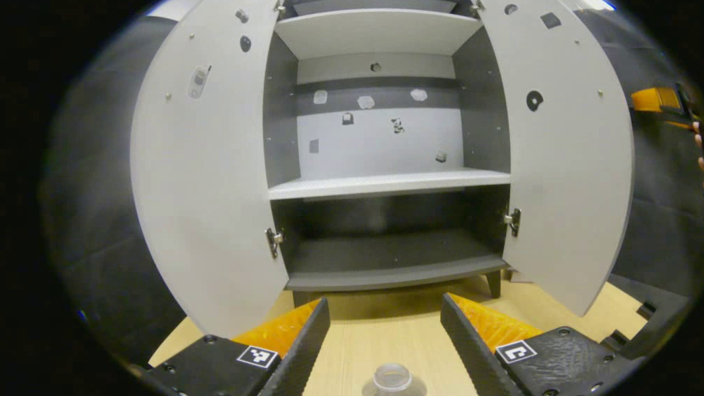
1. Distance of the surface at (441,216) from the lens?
~0.574 meters
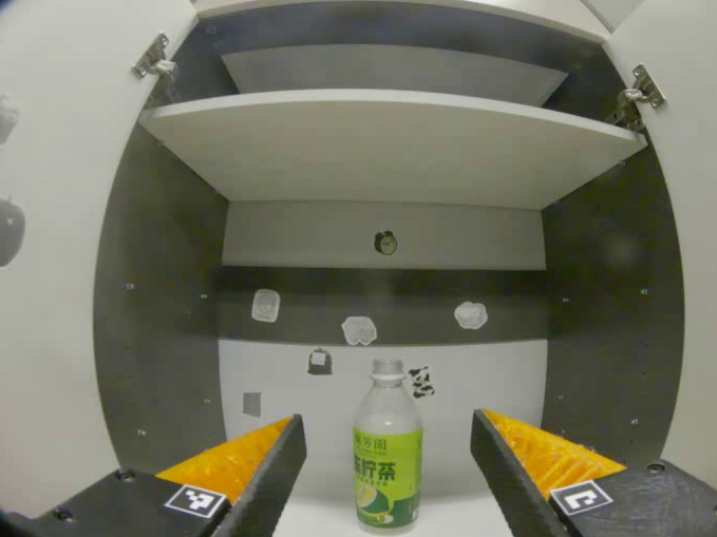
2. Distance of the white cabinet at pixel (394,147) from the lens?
~0.306 meters
